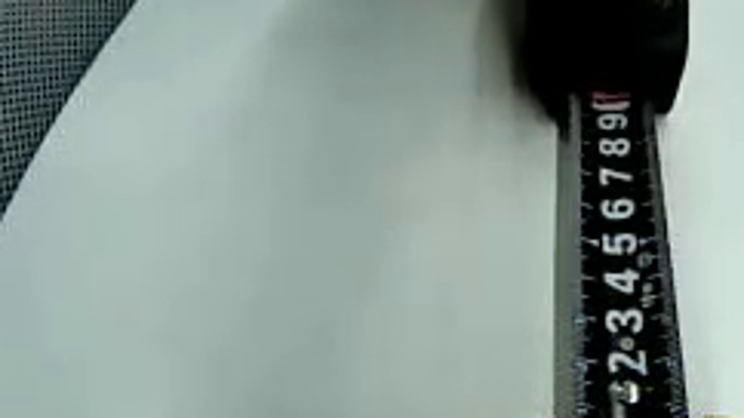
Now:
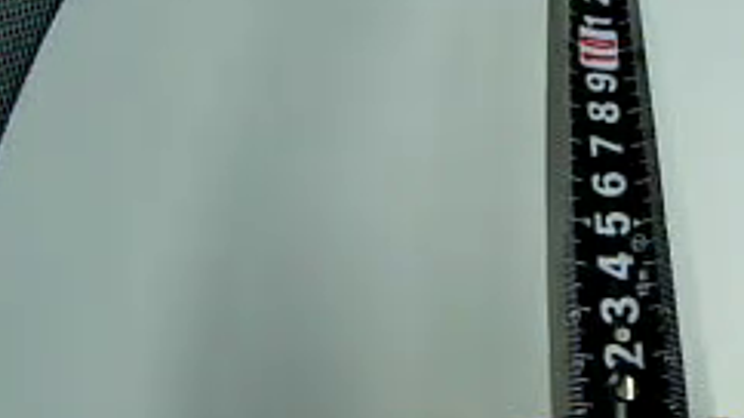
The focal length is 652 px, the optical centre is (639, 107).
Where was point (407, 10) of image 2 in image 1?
out of view
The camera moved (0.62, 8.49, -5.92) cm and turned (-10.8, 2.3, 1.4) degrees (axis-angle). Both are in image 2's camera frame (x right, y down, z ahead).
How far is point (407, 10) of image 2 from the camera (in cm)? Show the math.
In image 1: out of view, so can't triangulate
Depth ≈ 19.0 cm
